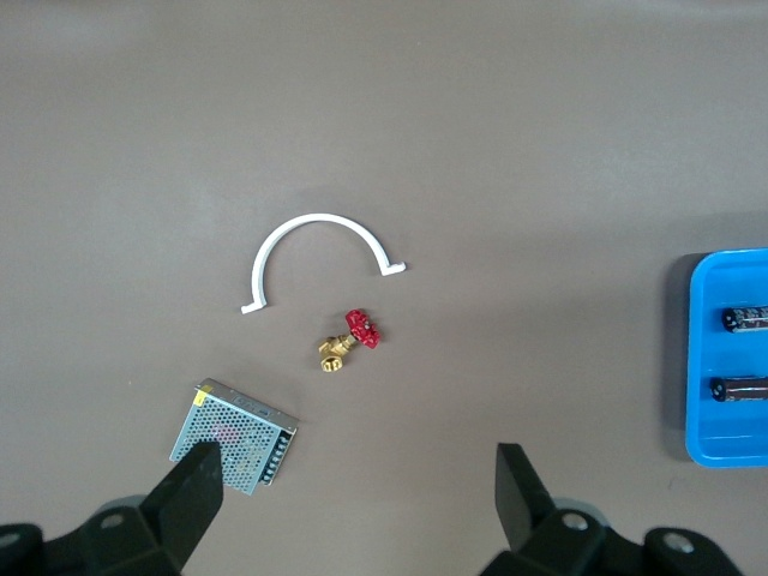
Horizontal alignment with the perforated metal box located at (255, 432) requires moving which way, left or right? left
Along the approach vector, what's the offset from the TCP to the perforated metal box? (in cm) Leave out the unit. 38.7
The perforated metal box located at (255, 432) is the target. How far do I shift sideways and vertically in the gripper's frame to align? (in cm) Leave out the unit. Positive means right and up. (-15.2, -14.2)
